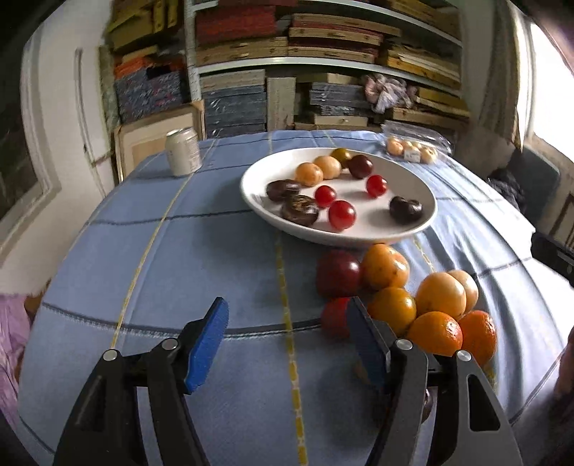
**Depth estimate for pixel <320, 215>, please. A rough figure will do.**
about 25 cm

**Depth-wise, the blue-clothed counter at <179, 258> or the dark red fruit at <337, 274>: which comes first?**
the dark red fruit

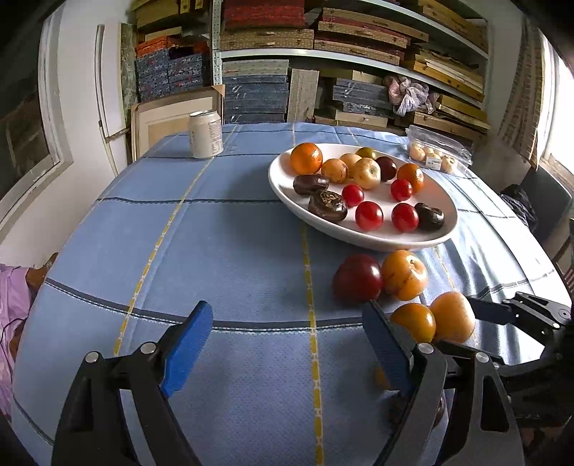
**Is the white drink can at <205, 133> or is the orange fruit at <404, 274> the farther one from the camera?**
the white drink can

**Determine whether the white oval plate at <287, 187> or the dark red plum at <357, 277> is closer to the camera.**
the dark red plum

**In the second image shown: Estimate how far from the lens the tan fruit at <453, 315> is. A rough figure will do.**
about 12 cm

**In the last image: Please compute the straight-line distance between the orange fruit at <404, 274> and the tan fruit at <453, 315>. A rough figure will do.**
about 5 cm

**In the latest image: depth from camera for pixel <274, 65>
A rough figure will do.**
about 97 cm

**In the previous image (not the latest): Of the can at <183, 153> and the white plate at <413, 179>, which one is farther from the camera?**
the can

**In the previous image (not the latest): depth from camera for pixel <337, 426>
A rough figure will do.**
about 10 cm

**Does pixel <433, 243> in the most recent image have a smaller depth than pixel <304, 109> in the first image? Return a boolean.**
true

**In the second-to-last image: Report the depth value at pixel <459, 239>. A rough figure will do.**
about 23 cm

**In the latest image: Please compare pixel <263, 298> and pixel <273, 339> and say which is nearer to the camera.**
pixel <273, 339>

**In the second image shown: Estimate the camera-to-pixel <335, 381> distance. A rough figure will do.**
about 13 cm

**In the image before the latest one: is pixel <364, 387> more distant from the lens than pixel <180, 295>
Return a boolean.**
false

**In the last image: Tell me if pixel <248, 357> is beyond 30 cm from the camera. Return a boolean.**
false

